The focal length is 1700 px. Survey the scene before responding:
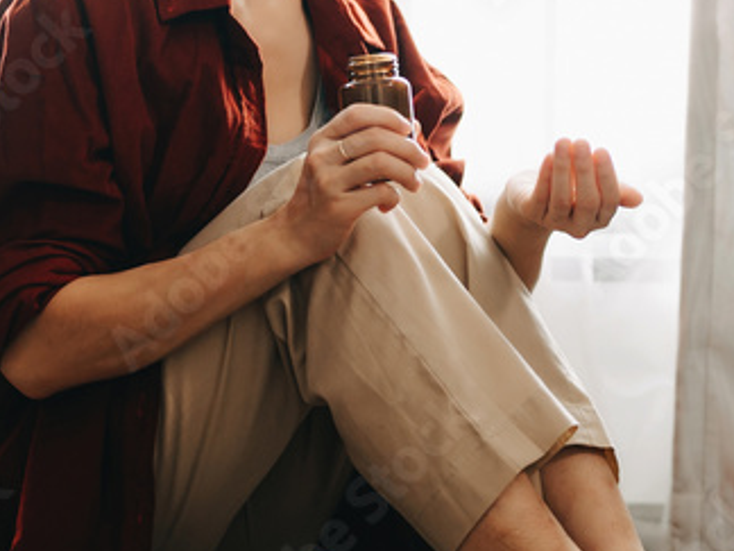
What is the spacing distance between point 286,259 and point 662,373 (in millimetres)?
834

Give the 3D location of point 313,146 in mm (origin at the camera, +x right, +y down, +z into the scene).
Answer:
(-44, -108, 1419)

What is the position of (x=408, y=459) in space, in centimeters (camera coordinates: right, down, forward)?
(4, 15, 143)

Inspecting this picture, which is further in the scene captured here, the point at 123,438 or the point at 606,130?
the point at 606,130

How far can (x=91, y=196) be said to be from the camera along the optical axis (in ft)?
5.03

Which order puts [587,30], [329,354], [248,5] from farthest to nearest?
[587,30] > [248,5] > [329,354]

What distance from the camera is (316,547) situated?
5.83 ft

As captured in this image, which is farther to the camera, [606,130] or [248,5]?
[606,130]

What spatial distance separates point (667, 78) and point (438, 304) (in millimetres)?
802

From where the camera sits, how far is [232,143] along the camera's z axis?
161 centimetres

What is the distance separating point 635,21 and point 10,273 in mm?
964

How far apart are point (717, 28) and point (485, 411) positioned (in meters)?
0.82

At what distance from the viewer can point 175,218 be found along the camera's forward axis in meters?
1.61

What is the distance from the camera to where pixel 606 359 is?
2136 mm

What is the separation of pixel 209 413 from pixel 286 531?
7.6 inches

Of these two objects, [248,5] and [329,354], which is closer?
[329,354]

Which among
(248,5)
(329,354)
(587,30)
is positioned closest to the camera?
(329,354)

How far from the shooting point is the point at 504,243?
1714 millimetres

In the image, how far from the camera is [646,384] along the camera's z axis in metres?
2.14

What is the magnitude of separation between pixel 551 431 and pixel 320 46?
0.51 metres

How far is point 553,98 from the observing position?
2102 millimetres

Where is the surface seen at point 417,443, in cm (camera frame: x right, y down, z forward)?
(4, 14, 142)

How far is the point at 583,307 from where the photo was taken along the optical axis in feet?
6.83
